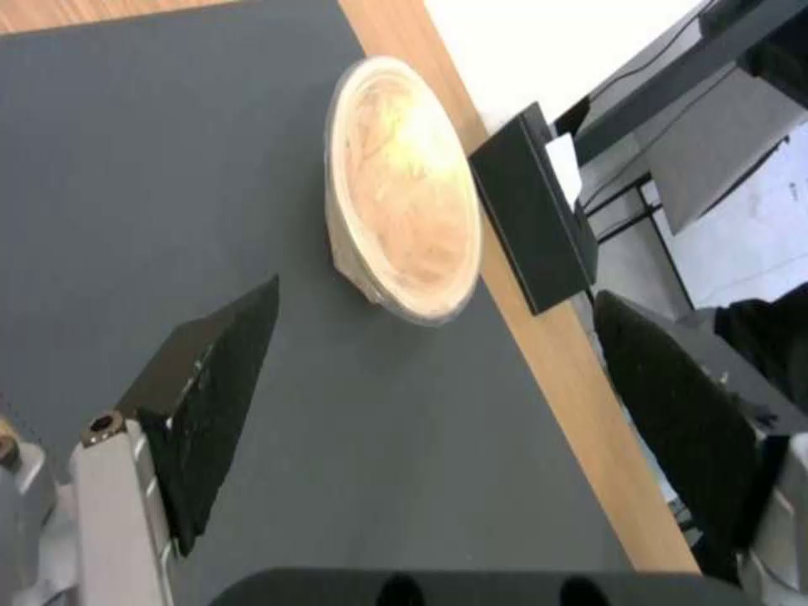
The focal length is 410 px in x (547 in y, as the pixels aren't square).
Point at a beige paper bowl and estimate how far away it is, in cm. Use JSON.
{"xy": [402, 207], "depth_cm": 36.6}
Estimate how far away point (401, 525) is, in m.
0.29
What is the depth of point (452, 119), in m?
0.59
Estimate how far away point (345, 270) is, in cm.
29.3
